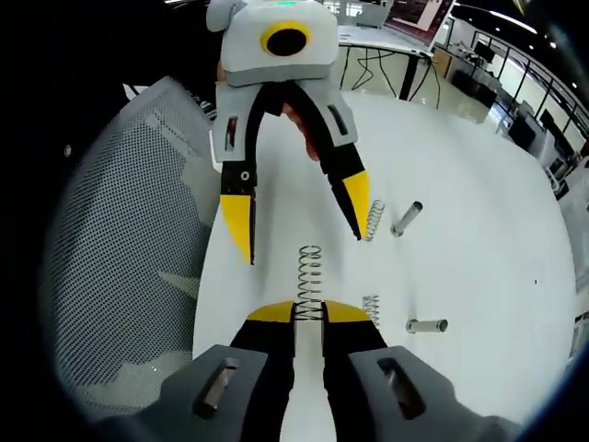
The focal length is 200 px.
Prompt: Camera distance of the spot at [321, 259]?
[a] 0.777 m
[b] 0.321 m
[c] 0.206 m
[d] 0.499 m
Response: [c] 0.206 m

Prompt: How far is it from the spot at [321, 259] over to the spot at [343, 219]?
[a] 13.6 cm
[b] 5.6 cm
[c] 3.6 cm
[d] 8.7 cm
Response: [b] 5.6 cm

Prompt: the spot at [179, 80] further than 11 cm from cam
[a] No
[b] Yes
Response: [b] Yes

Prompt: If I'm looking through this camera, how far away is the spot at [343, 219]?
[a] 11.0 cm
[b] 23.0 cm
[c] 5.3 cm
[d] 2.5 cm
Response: [b] 23.0 cm

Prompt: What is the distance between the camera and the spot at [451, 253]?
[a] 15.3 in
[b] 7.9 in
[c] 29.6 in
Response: [b] 7.9 in

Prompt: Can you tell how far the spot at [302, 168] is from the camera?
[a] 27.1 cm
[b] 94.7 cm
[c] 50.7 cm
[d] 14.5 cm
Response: [a] 27.1 cm

